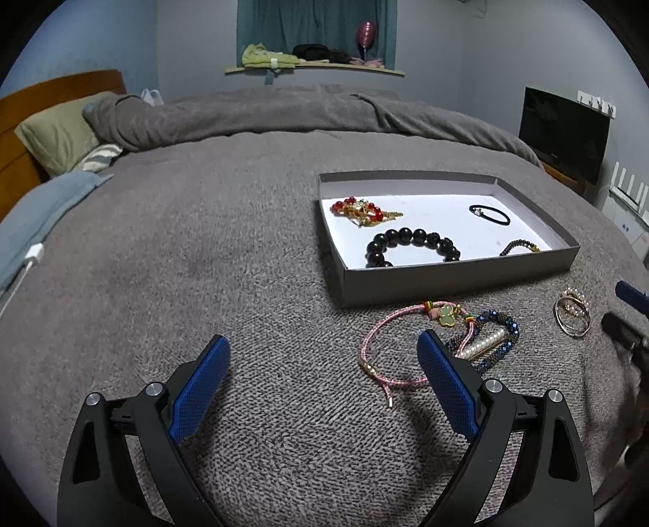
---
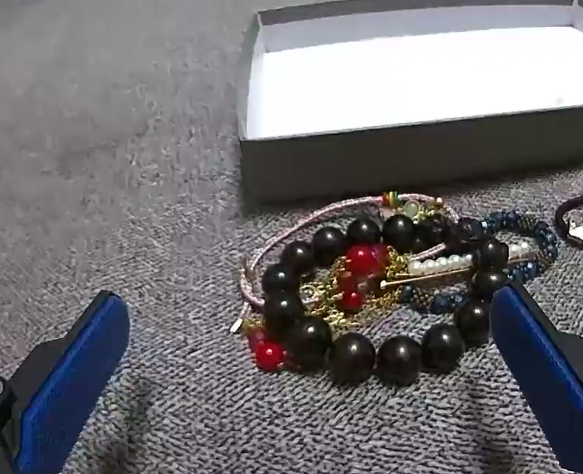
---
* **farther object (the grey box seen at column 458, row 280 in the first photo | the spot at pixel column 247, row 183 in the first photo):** The spot at pixel column 247, row 183 in the first photo.
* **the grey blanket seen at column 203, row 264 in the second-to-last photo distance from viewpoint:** 21.2cm.
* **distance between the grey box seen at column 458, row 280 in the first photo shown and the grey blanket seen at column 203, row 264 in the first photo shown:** 21.7cm.
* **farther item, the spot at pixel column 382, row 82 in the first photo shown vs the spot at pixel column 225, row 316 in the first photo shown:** The spot at pixel column 382, row 82 in the first photo shown.
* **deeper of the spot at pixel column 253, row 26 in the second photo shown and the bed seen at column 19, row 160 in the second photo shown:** The spot at pixel column 253, row 26 in the second photo shown.
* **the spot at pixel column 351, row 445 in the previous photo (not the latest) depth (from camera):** 9.6cm.
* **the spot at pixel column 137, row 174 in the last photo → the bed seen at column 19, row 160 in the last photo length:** 10.2cm.
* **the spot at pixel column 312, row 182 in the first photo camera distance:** 35.7cm.
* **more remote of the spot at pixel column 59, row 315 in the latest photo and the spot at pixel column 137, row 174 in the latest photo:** The spot at pixel column 137, row 174 in the latest photo.
